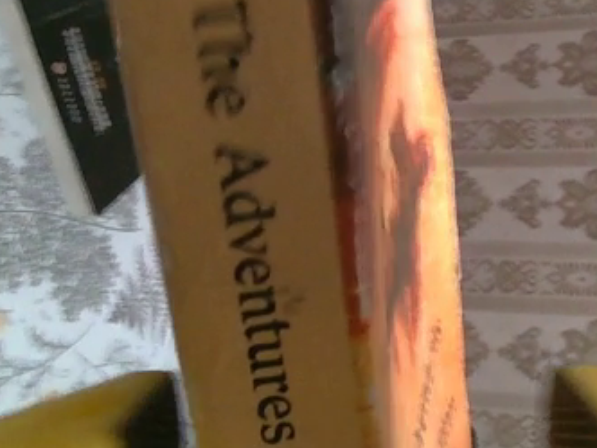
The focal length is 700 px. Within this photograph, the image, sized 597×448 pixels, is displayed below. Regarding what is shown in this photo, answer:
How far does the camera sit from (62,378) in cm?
41.5

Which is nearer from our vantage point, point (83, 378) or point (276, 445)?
point (276, 445)

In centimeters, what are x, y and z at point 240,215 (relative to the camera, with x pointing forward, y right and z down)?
(6.5, -0.5, -0.1)

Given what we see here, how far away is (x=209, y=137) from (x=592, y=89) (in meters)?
0.67

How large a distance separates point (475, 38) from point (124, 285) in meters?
0.45

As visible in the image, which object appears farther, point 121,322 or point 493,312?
point 493,312

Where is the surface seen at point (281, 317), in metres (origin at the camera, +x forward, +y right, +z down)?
(0.070, -0.002, 0.009)

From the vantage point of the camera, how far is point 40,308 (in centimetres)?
39.5

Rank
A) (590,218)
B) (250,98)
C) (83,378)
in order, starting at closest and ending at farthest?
(250,98), (83,378), (590,218)

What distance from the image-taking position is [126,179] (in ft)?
1.42

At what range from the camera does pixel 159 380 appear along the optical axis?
0.09m

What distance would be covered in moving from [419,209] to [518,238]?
574 mm

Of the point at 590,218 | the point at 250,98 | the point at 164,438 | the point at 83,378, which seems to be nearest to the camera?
the point at 250,98

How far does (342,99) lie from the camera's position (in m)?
0.06

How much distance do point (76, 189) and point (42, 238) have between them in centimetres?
3.5

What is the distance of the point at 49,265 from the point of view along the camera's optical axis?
1.311 feet

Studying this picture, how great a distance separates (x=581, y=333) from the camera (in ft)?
2.07

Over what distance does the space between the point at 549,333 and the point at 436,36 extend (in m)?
0.32

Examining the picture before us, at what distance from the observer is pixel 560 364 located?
0.64 m

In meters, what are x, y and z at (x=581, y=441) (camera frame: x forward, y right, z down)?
(0.078, 0.031, 0.024)

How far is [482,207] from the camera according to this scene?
2.234ft

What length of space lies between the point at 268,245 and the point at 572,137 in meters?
0.65

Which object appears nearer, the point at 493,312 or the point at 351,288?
the point at 351,288
